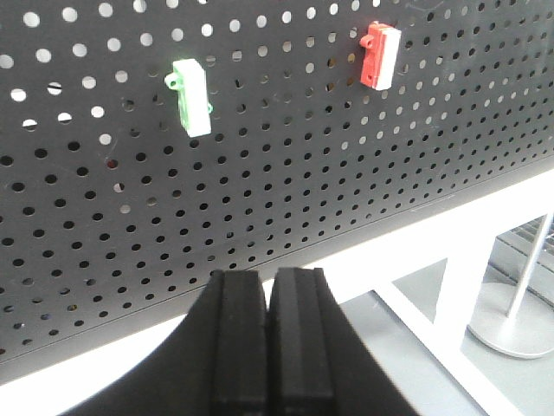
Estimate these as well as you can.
Tell me if the green switch is nearer to the camera than 30 cm. Answer "n/a" if you can't see it.

Yes.

The spot at (x=41, y=142) is how far from the camera in centimeters?

21.7 cm.

Compare the depth of the spot at (x=244, y=55) and the spot at (x=428, y=113); which is closer to the camera?

The spot at (x=244, y=55).

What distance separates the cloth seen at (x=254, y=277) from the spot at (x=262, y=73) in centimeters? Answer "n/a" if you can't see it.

n/a

